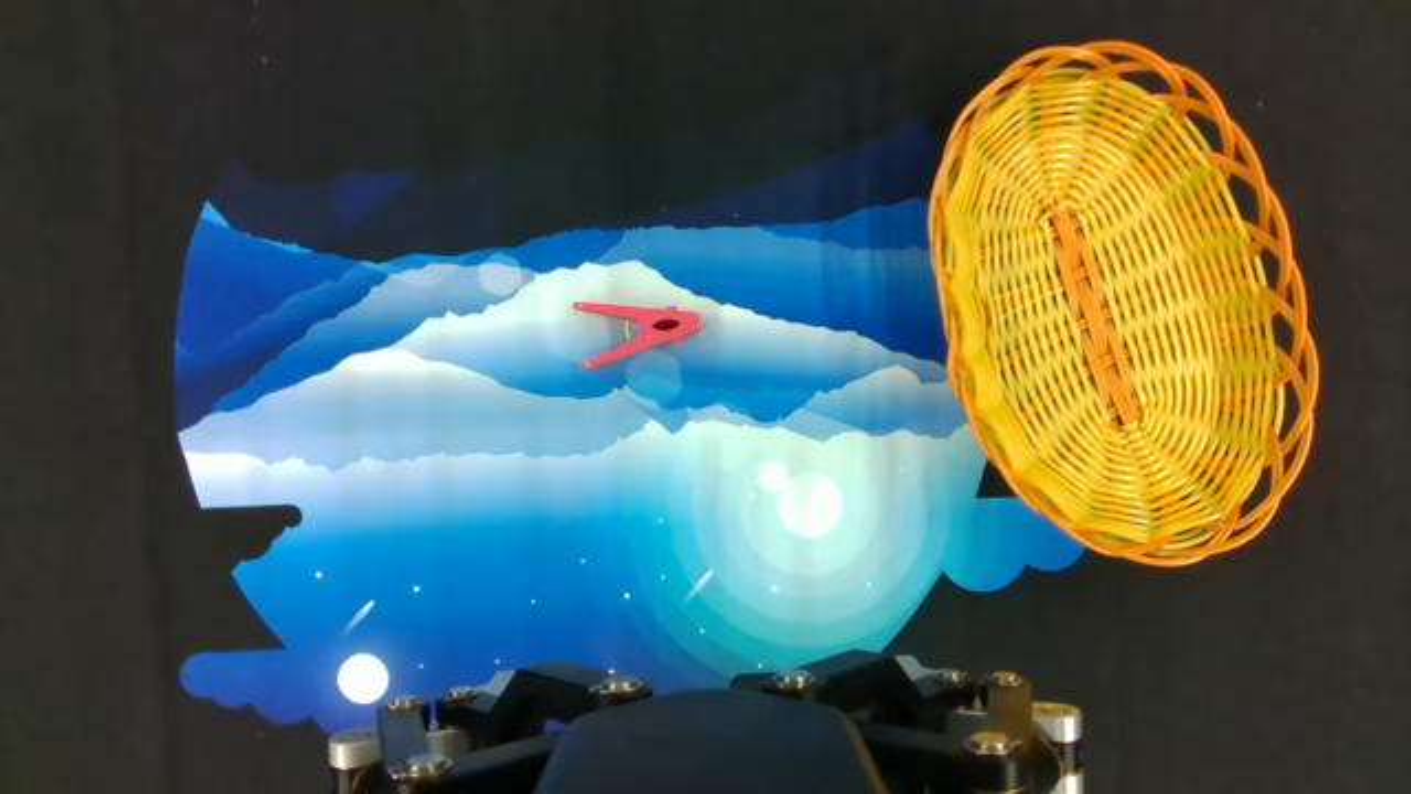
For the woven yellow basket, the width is 148 mm.
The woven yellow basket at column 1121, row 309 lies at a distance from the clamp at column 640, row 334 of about 212 mm.
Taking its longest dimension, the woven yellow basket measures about 214 mm.
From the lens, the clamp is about 441 mm away.
